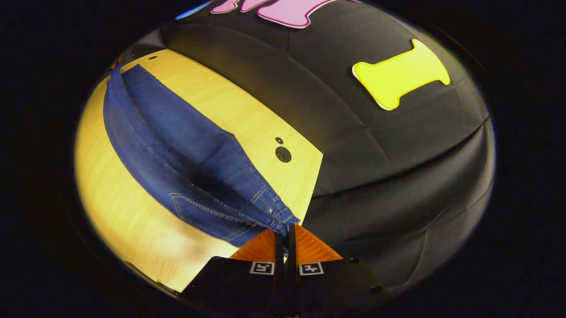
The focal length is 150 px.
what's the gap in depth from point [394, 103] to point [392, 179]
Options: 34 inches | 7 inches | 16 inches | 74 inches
7 inches
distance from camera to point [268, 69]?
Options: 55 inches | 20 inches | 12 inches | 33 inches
12 inches
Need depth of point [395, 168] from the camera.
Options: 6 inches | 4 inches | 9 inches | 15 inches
15 inches
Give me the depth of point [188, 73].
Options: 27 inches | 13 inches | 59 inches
13 inches
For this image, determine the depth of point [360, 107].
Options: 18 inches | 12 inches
12 inches
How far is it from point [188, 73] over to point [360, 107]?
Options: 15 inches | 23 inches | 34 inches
23 inches
